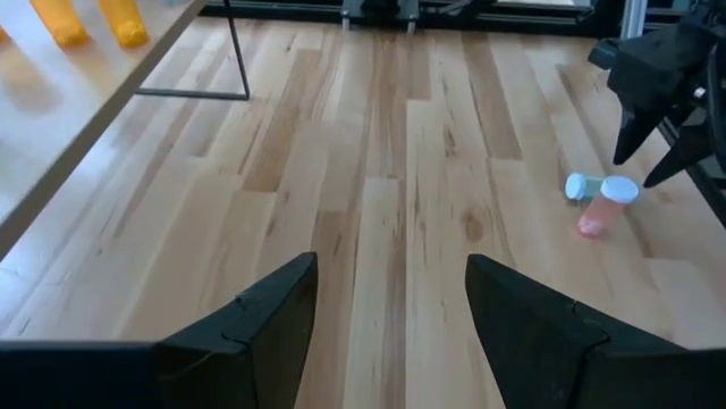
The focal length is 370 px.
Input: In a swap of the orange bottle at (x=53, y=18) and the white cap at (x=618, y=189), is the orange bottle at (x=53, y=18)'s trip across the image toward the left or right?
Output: Right
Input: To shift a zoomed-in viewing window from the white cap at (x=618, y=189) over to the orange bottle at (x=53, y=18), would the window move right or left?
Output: Left
